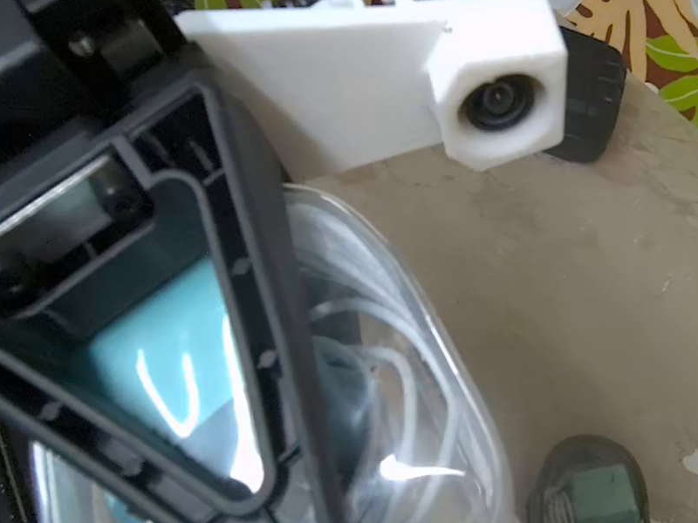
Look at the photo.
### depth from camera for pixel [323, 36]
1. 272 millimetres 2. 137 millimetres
2. 137 millimetres

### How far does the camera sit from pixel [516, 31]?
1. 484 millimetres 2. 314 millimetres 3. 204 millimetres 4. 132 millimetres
4. 132 millimetres

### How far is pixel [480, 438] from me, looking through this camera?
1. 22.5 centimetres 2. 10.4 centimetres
2. 10.4 centimetres

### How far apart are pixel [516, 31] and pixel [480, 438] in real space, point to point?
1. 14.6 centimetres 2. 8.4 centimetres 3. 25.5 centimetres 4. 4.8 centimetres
2. 8.4 centimetres

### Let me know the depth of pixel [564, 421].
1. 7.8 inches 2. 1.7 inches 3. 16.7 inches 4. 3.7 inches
3. 16.7 inches

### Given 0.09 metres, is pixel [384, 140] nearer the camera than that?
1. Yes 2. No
2. No

